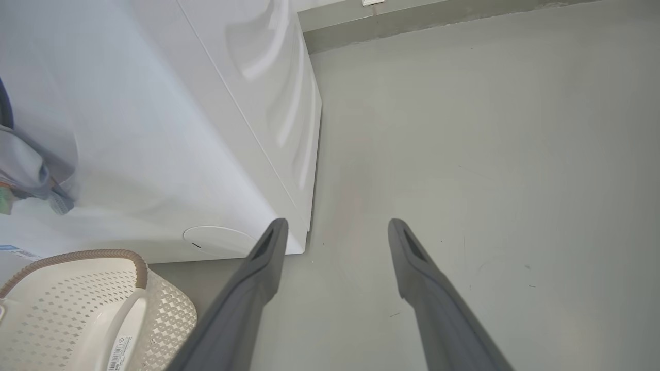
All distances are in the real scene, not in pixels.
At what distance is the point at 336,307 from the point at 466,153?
1.087 ft

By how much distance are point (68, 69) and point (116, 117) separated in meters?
0.04

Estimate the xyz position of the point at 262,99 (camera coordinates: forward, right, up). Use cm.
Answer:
(28.3, -7.7, 9.6)

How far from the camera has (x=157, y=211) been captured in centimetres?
29.6

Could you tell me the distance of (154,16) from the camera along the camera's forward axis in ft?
0.48

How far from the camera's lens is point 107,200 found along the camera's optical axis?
279 millimetres

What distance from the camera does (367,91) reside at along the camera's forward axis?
0.62m

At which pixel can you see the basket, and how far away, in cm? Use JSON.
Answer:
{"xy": [77, 298], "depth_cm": 38.9}

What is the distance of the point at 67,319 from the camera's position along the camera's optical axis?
38.9 cm

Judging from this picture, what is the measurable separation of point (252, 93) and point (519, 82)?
1.783 feet

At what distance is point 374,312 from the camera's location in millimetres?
325

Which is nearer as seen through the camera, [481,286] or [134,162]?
[134,162]

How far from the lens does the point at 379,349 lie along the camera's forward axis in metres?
0.30

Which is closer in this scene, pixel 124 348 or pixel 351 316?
pixel 124 348

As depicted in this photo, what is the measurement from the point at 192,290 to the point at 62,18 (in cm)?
39.5

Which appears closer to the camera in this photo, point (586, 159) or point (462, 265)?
point (462, 265)

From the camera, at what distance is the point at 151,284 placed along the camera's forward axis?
294 millimetres

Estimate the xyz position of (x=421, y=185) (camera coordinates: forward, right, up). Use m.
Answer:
(0.421, 0.150, -0.002)
